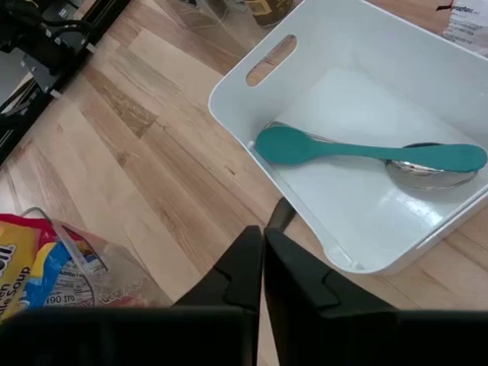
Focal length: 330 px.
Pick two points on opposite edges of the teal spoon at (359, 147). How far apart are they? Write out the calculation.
Actual span ≈ 17.7 cm
Opposite edges: (255, 143), (486, 153)
Span in pixels = sqrt((486 - 255)^2 + (153 - 143)^2) = 231 px
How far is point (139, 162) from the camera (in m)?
0.426
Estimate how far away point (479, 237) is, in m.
0.221
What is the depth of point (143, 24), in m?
0.550
